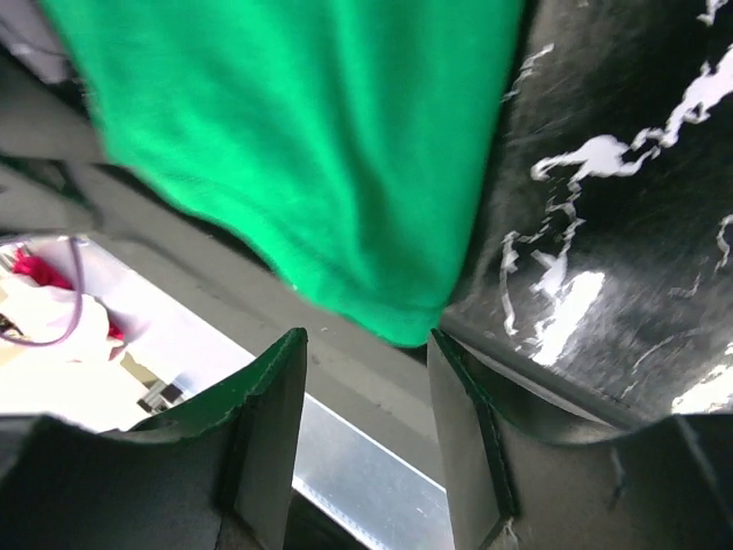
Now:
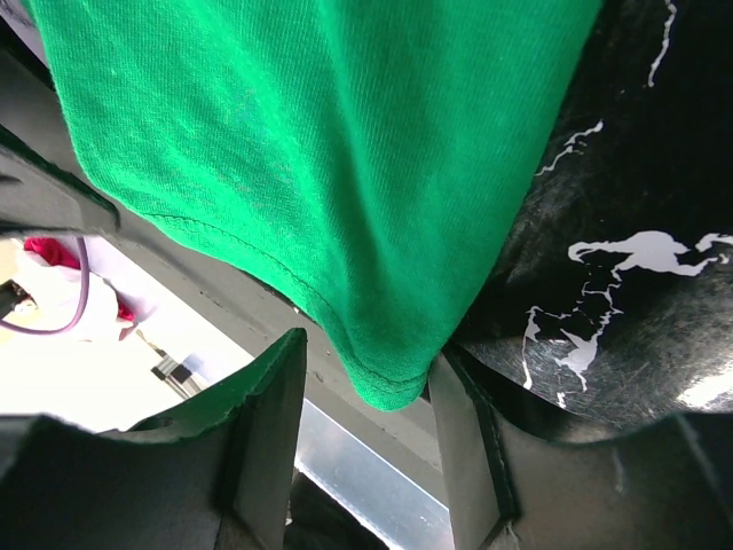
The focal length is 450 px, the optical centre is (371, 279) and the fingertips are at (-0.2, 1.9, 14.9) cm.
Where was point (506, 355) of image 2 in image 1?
[490, 294]
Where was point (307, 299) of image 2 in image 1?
[307, 258]
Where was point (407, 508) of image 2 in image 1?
[403, 501]
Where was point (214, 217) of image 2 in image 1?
[222, 175]
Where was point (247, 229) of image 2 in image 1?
[252, 186]
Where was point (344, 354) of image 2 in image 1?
[348, 295]
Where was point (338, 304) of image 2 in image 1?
[340, 250]
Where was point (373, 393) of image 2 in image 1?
[382, 324]
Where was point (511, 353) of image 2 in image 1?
[494, 291]
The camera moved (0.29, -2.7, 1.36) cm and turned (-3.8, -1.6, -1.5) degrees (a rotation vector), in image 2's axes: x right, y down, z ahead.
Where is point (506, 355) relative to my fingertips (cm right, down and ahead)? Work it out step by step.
Same point in image 1: (490, 294)
Lens distortion: small
Corrected for the turn = (490, 294) rotated by (3.8, 1.6, 1.5) degrees = (503, 267)
Shift in y = 267 − 355 = -88 px
Pixels from centre = 267 − 279 = -12 px
Depth = (focal length × move down − pixels from centre × move ahead) / shift = (450 × (-2.7) − (-12) × 1.36) / (-88) = (-1215 − (-16.32)) / (-88) = -1198.68 / (-88) = 13.6 cm
Right of the camera = (x − centre x) × depth / focal length = (506 − 371) × 13.6 / 450 = 4.1 cm
Down from the camera = (y − centre y) × depth / focal length = (355 − 279) × 13.6 / 450 = 2.3 cm
Offset = (right, down, depth) − fingertips = (4.1, 2.3, 13.6) − (-0.2, 1.9, 14.9) = (4.3, 0.4, -1.3) cm
Between the fingers? maybe
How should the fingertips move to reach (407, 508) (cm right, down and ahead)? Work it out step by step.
Same point in image 1: (403, 501)
Lens distortion: small
Corrected for the turn = (403, 501) rotated by (3.8, 1.6, 1.5) degrees = (409, 466)
Shift in y = 466 − 508 = -42 px
Pixels from centre = 466 − 279 = 187 px
Depth = (focal length × move down − pixels from centre × move ahead) / shift = (450 × (-2.7) − 187 × 1.36) / (-42) = (-1215 − 254.32) / (-42) = -1469.32 / (-42) = 35.0 cm
Right of the camera = (x − centre x) × depth / focal length = (407 − 371) × 35.0 / 450 = 2.8 cm
Down from the camera = (y − centre y) × depth / focal length = (508 − 279) × 35.0 / 450 = 17.8 cm
Offset = (right, down, depth) − fingertips = (2.8, 17.8, 35.0) − (-0.2, 1.9, 14.9) = (3.0, 15.9, 20.1) cm
Between the fingers? no
